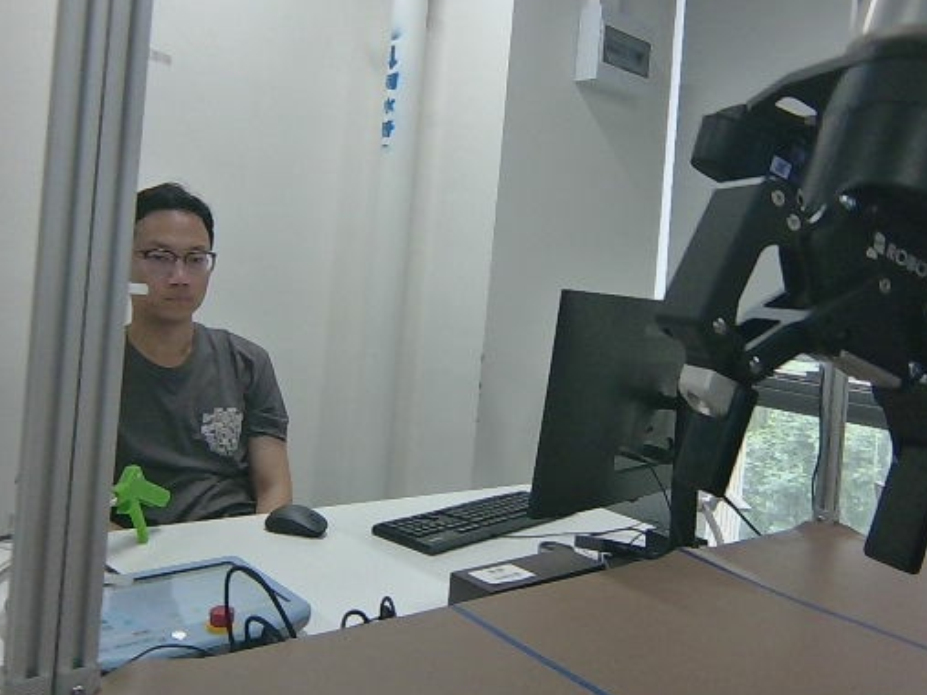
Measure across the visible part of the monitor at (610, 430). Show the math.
Real size ≈ 31.7 cm
Endpoints: (599, 506), (630, 296)
Size in the image = √((630 - 599)² + (506 - 296)²) = 212 px
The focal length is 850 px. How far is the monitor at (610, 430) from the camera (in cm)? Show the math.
Distance from the camera = focal length · real size / size in the image = 850 · 31.7 / 212 = 127.1 cm
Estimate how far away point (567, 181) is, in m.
2.78
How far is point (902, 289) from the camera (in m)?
0.31
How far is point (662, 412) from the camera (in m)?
1.38
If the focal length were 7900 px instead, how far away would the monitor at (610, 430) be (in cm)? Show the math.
Distance from the camera = focal length · real size / size in the image = 7900 · 31.7 / 212 = 1181.3 cm
